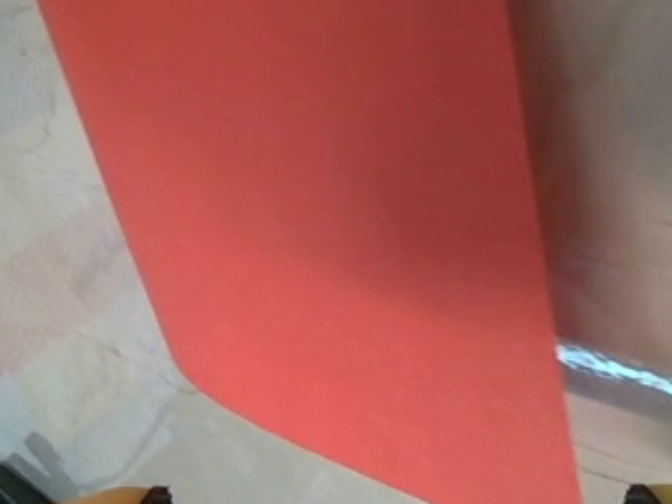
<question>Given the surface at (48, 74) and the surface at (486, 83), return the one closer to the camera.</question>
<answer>The surface at (486, 83).</answer>
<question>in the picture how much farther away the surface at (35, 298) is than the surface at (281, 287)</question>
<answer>10.9 cm.</answer>
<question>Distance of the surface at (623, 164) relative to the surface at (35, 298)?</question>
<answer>20.6 cm.</answer>
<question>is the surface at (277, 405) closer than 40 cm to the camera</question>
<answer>Yes.</answer>
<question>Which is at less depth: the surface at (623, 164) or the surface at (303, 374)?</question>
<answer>The surface at (623, 164).</answer>
